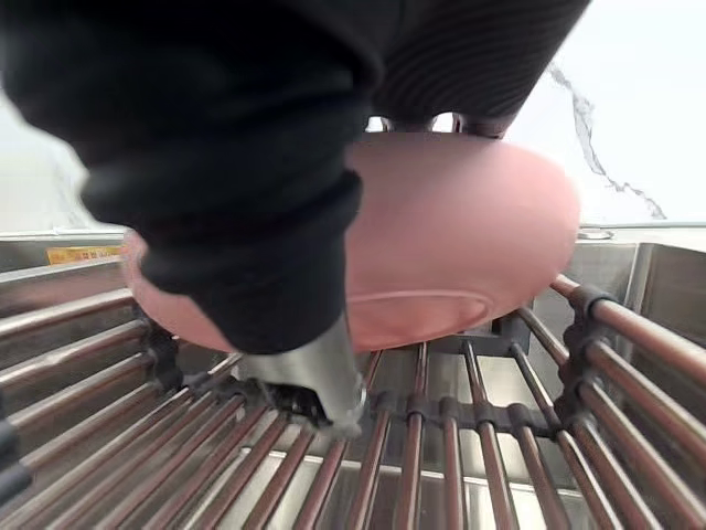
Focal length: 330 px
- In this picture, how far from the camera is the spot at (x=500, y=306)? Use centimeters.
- 10.2 centimeters.
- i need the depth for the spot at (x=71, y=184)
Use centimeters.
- 48.4 centimeters.
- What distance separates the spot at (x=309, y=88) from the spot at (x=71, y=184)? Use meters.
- 0.599 meters.
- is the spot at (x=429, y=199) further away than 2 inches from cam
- Yep.
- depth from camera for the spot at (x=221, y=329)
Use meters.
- 0.059 meters.
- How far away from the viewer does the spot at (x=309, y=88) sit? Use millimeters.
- 44 millimeters.
